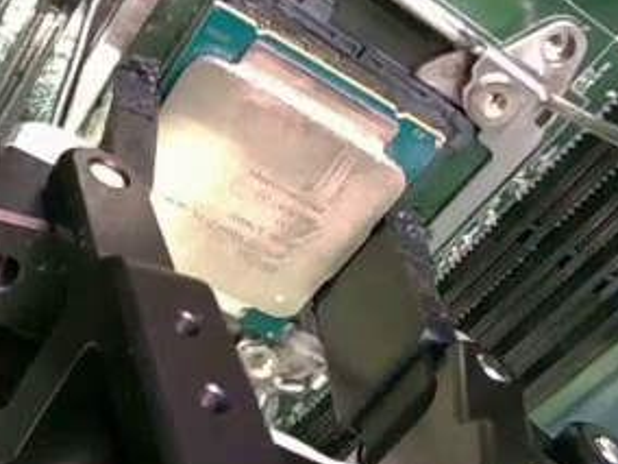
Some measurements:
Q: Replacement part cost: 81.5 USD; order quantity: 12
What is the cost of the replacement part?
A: The replacement part costs 81.5 USD.
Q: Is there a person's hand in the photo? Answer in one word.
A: No
Q: Estimate the real-world distance between the cpu at (x=262, y=166) and the surface at (x=601, y=129). Measure in centimeters. Just the number.
A: 5.2
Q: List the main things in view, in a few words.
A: CPU, green circuit board, black gripper, memory slots, metal levers
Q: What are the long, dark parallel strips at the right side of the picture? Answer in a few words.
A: Memory slots
Q: What is the distance between the camera and the cpu at (x=262, y=166)? Measure in centimeters. Just the number.
A: 14.0
Q: Please report the distance between the lens and the surface at (x=601, y=129). Measure in centimeters. Just the number.
A: 13.9
Q: Looking at this photo, what's the depth of the surface at (x=209, y=160)? Measure in centimeters. Just the number.
A: 13.9
